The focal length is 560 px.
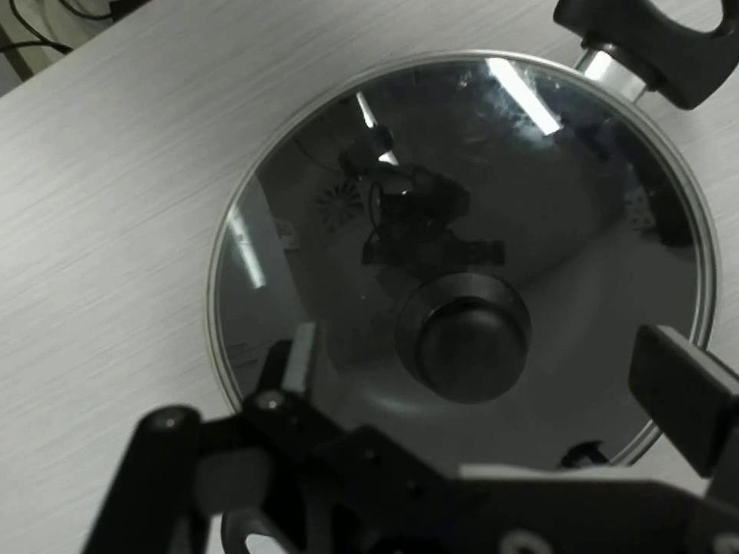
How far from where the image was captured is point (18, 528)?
0.463 meters

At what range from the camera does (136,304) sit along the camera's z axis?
405 millimetres

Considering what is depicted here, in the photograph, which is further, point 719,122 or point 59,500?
point 59,500

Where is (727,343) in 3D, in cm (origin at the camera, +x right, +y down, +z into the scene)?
(25.7, 4.8, 40.5)

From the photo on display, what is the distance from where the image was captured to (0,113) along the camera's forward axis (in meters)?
0.371

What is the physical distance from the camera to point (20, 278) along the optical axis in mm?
402

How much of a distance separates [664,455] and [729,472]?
0.385 meters

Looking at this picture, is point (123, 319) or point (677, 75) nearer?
point (677, 75)

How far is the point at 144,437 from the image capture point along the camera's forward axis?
0.339ft

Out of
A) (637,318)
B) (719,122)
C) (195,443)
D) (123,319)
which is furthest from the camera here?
(123,319)

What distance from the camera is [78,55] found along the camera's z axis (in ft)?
1.181

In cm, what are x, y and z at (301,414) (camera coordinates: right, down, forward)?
(-1.4, 2.7, 11.2)

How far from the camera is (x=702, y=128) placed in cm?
36.4

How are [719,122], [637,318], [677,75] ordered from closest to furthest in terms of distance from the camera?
[677,75] → [637,318] → [719,122]

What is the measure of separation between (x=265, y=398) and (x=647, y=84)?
9.03 inches

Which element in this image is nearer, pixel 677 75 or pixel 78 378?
pixel 677 75

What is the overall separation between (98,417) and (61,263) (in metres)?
0.122

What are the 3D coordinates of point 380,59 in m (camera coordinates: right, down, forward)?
(0.007, -0.137, 0.355)

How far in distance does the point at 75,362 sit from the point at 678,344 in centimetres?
40.7

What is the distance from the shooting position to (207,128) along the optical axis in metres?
0.370

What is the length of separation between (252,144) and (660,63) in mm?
240

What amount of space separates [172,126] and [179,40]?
0.053 m

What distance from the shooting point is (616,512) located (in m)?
0.089
